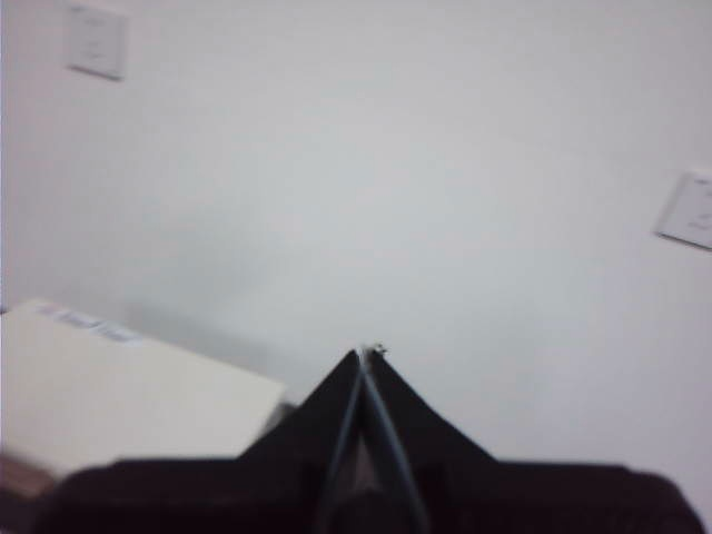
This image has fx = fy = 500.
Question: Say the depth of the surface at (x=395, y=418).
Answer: ~9.2 cm

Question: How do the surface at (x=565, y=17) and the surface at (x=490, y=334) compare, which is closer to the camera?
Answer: the surface at (x=565, y=17)

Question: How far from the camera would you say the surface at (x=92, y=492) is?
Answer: ~5.3 cm

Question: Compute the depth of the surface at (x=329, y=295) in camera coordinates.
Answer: ~79.7 cm

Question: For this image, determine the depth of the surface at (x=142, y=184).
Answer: ~77.1 cm

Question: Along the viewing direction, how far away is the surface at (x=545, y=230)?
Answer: ~69.2 cm

